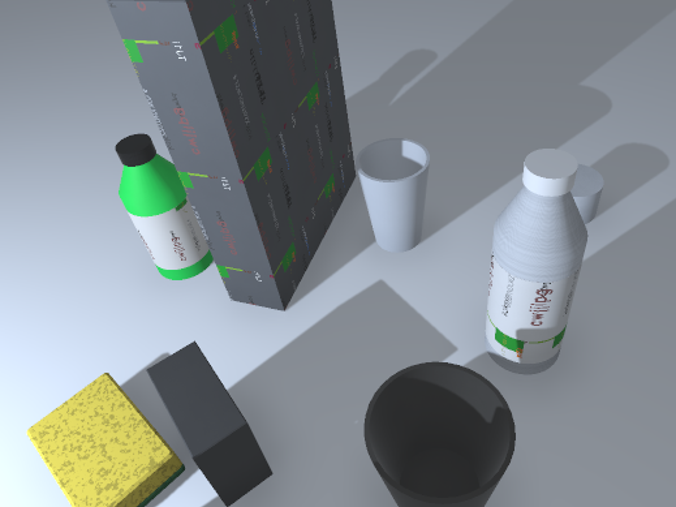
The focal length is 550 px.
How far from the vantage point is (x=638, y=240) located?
1.651ft

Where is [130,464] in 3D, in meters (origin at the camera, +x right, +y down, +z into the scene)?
(-0.141, 0.144, 0.389)

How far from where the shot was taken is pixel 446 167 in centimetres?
61.9

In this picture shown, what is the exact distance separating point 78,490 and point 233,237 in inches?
8.03

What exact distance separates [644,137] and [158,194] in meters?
0.53

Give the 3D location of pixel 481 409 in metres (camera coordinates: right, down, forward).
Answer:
(0.089, 0.097, 0.341)

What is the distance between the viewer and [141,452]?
1.293 ft

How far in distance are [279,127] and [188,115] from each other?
8.5 centimetres

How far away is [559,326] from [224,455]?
242mm

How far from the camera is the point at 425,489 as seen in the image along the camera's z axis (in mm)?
371

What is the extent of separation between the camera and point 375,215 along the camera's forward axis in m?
0.51

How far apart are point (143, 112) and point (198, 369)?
539mm

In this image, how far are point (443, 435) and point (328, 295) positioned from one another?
17.5 centimetres

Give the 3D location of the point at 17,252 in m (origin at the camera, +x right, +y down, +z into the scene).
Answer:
(-0.346, -0.002, 0.613)

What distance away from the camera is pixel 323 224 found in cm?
55.7

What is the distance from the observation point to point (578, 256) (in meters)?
0.34

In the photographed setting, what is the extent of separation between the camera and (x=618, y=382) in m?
0.41

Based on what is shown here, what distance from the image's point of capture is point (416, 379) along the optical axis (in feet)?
1.14
